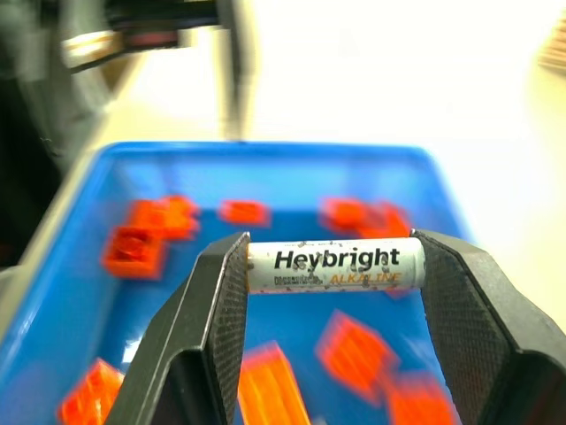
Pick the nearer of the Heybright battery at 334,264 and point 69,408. the Heybright battery at 334,264
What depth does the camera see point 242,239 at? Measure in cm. 9.3 cm
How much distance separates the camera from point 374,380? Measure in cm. 17.5 cm
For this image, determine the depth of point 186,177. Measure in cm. 25.2 cm
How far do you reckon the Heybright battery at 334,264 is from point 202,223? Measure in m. 0.176 m
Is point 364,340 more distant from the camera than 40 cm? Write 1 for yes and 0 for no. 0
